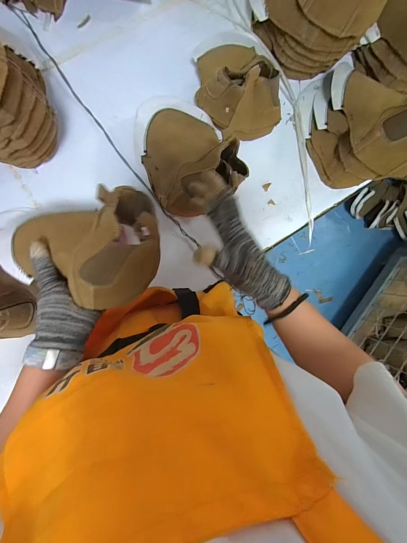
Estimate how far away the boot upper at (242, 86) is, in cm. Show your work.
Edge pixels: (236, 33), (236, 140)
True size ≈ 20.3 cm
Size in the image = 140 − 33 = 107 px
Focal length ≈ 270 px
Depth = focal length × true size / size in the image = 270 × 20.3 / 107 = 51.2 cm
